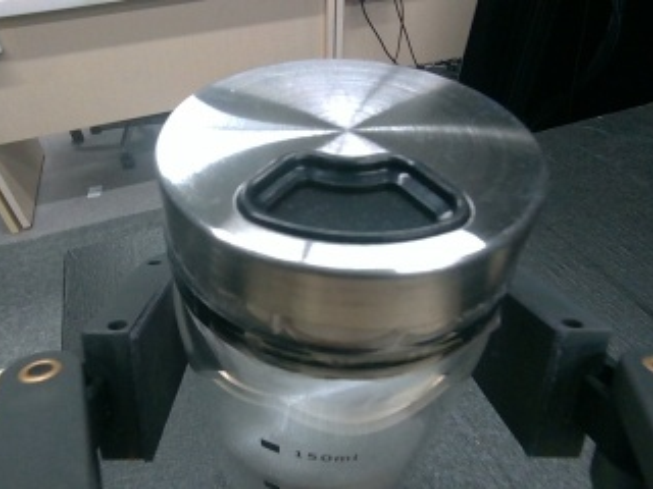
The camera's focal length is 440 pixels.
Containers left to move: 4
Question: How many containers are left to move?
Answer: There are 4 containers left to move.

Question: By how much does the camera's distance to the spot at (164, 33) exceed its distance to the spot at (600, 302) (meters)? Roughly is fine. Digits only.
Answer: 1.0

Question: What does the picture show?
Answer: A black gripper is positioned around a clear, metal-topped container in a room with grey carpet and pale furniture.

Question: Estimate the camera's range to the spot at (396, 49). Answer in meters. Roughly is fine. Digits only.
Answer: 1.6

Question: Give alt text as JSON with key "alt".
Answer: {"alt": "A clear container with a shiny metal lid between two black gripper fingers"}

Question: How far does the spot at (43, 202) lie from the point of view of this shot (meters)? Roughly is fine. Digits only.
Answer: 1.6

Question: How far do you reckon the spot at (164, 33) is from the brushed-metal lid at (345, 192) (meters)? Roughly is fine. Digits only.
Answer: 1.4

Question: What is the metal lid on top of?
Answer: The metal lid is on top of a clear container with printed volume markings.

